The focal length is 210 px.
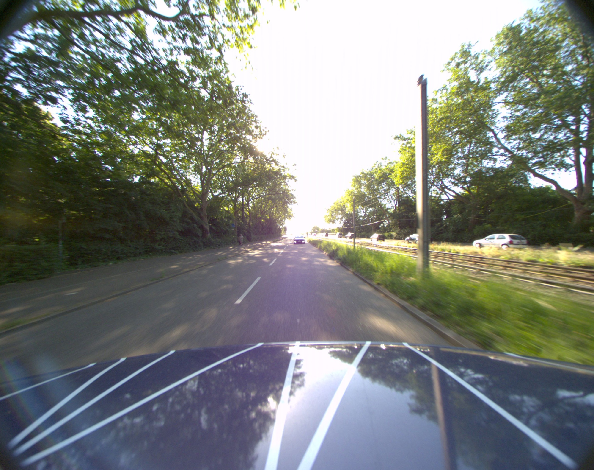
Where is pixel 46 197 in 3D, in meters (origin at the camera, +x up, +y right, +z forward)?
(1.90, -11.89, 9.84)

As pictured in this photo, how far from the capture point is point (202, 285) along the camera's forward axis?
292 inches

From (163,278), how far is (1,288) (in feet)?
14.8

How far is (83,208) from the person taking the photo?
12.0 metres

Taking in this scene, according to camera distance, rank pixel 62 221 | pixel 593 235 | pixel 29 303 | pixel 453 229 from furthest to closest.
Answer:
pixel 453 229
pixel 593 235
pixel 62 221
pixel 29 303

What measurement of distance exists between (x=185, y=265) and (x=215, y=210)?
531 inches

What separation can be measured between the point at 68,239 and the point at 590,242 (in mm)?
36095

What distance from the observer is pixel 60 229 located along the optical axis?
10607mm

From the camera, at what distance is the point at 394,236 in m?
45.7

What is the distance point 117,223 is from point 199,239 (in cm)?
831

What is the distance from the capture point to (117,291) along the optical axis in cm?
666

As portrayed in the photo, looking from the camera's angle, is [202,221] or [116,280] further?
[202,221]

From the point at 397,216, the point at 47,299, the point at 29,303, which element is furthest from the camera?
the point at 397,216

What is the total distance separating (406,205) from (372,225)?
19.9 meters

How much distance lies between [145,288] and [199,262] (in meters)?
6.48

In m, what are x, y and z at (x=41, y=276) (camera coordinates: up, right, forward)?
(-1.43, -9.47, 7.71)

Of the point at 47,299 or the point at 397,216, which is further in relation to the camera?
the point at 397,216

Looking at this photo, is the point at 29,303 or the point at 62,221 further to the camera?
the point at 62,221

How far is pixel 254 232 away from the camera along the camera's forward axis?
46603mm

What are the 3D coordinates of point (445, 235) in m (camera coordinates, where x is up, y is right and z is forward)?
(0.21, 22.02, 31.15)

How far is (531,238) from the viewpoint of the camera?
787 inches

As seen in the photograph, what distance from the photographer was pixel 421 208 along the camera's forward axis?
17.1 ft

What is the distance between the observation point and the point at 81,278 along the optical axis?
339 inches
